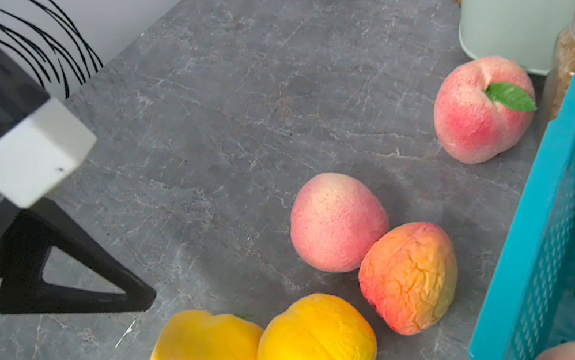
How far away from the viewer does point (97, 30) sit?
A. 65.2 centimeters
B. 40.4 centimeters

A.

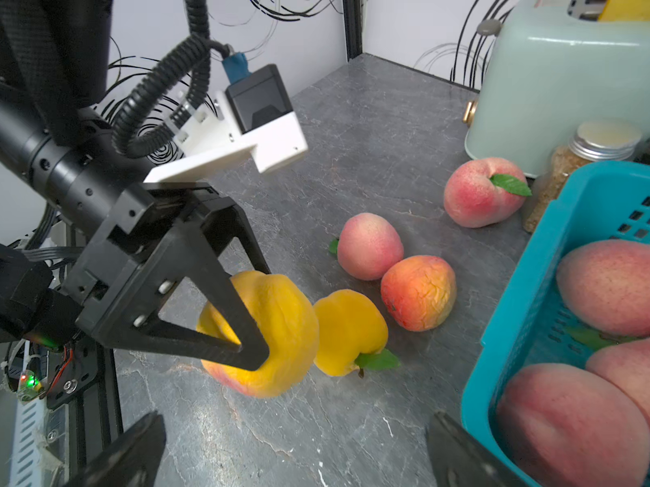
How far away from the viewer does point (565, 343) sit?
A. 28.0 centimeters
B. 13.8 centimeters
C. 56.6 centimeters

A.

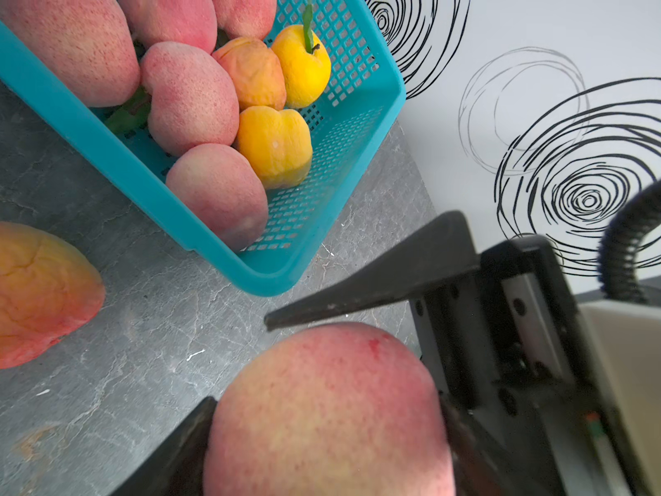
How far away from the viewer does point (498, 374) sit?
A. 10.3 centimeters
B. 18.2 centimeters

A.

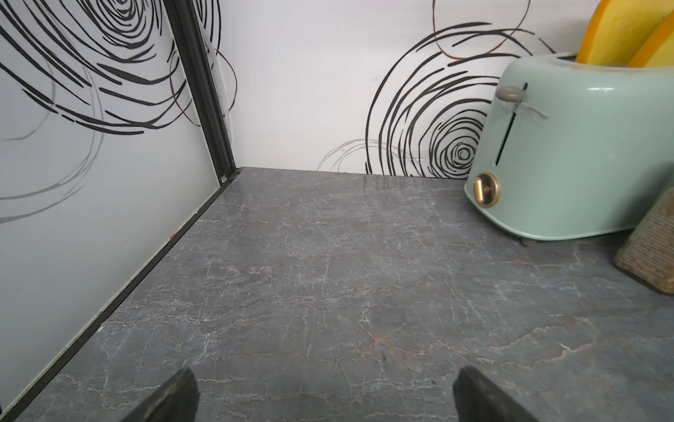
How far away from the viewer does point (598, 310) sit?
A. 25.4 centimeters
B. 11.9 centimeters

A.

